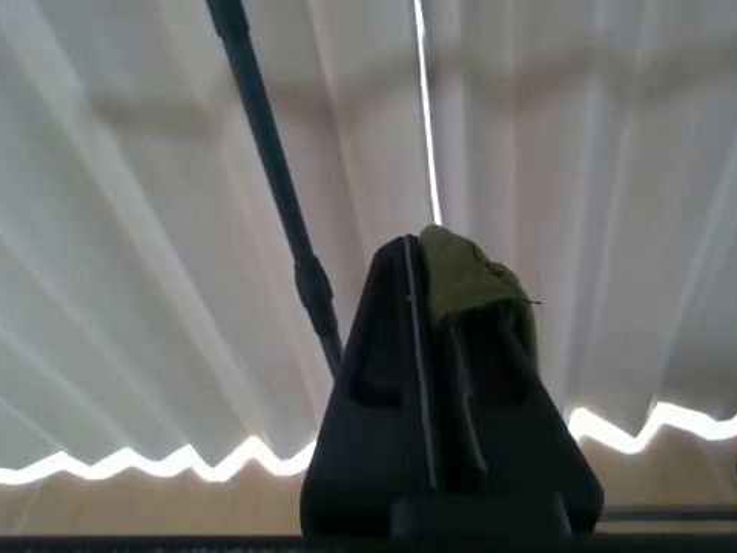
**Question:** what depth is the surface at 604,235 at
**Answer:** Relative to the camera, the surface at 604,235 sits at a depth of 65.4 cm.

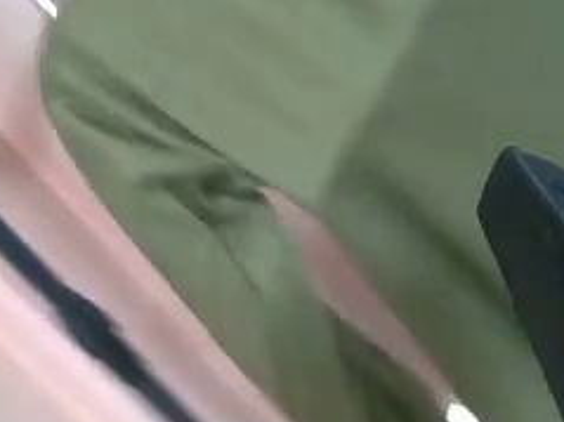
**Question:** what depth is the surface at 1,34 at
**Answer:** Relative to the camera, the surface at 1,34 sits at a depth of 60.6 cm.

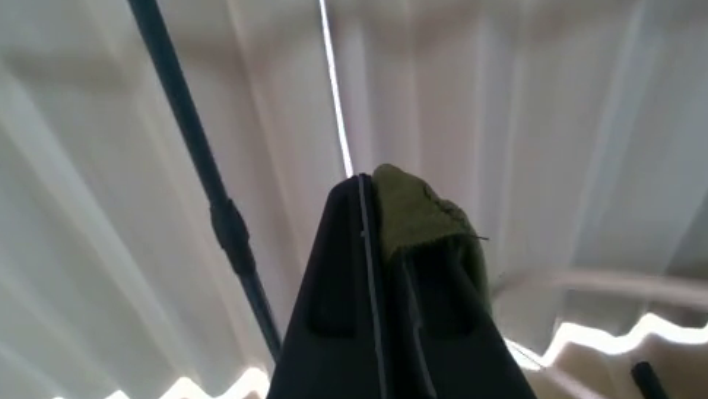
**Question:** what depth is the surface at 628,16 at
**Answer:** Relative to the camera, the surface at 628,16 sits at a depth of 55.6 cm.

